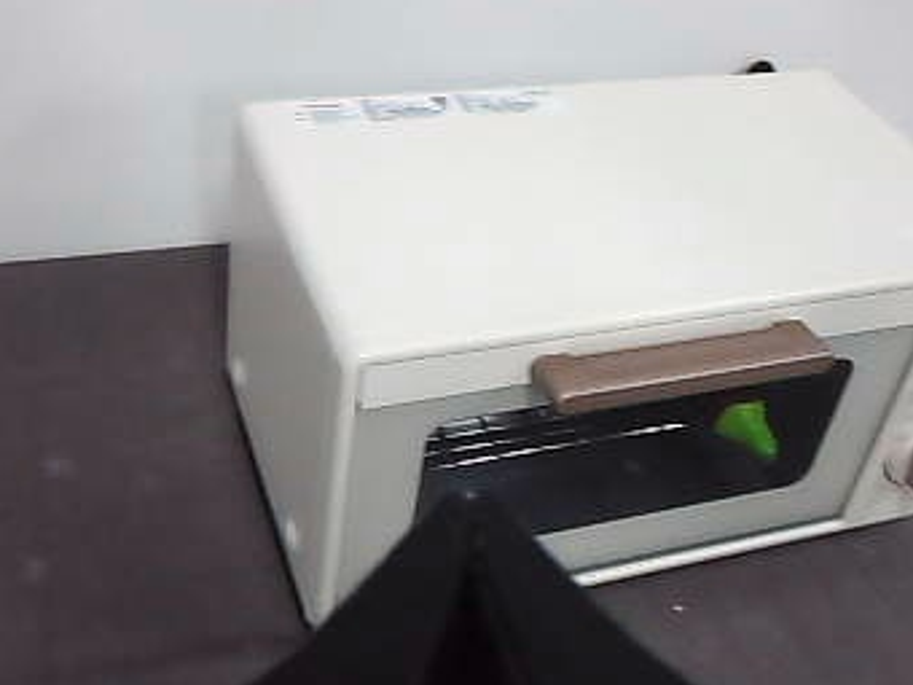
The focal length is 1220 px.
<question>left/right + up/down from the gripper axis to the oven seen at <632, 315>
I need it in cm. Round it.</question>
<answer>7 to the right, 12 down</answer>
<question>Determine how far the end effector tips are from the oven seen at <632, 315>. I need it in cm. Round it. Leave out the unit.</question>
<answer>39</answer>
